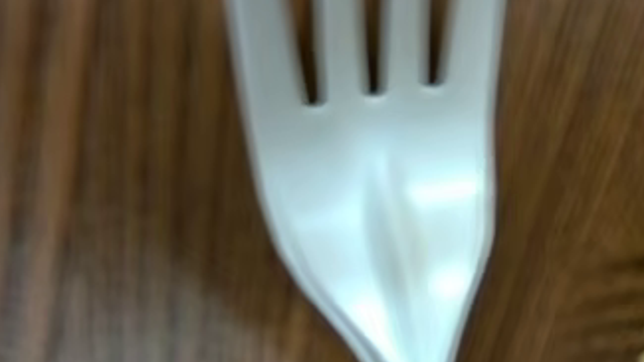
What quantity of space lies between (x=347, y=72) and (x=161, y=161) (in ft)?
0.075

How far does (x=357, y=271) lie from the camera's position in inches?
3.21

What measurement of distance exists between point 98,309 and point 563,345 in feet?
0.214

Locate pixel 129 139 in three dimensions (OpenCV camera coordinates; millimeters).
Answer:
(-20, -4, 73)

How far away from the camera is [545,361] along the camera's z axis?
3.70 inches

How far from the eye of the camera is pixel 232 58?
71 mm

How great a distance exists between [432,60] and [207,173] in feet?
0.095

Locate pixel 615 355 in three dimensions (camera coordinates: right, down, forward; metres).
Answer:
(0.047, 0.028, 0.096)

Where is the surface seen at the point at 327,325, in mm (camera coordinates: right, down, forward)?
(1, 20, 87)

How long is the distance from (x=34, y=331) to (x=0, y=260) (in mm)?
10

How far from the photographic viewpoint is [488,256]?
0.084 m

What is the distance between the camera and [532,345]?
0.092 metres

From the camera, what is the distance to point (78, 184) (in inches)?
2.93

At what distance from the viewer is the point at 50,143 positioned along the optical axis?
7.2 cm

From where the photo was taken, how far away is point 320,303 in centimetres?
8.4

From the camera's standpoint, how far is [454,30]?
7.2 centimetres
